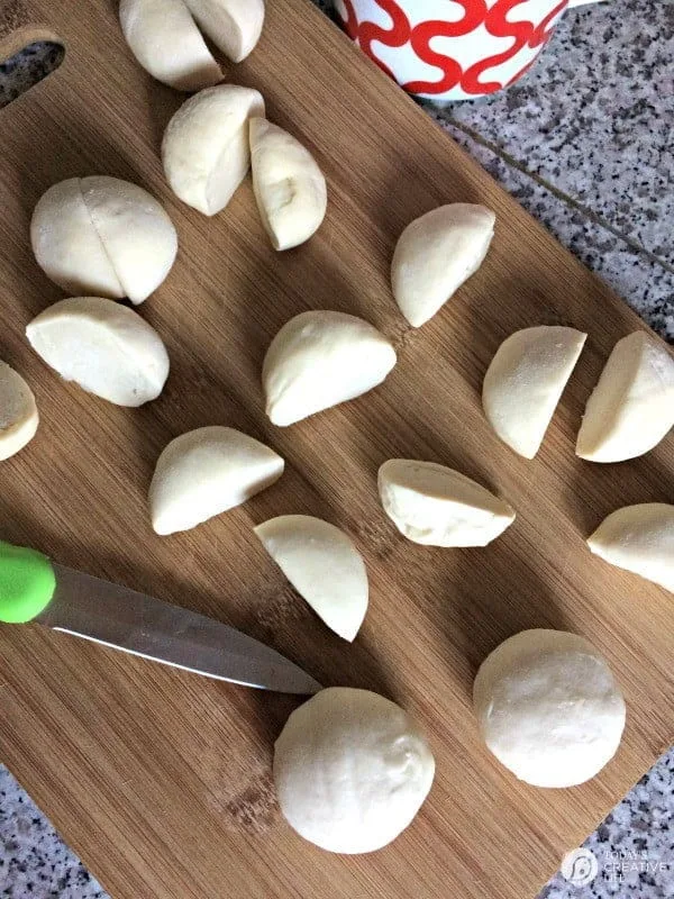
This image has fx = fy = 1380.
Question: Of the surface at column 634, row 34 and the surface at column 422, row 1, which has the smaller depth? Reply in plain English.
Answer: Going with the surface at column 422, row 1.

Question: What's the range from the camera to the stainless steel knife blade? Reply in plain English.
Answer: Its depth is about 43.6 centimetres.

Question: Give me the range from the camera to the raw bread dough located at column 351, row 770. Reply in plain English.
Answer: Estimated at 42.0 centimetres.

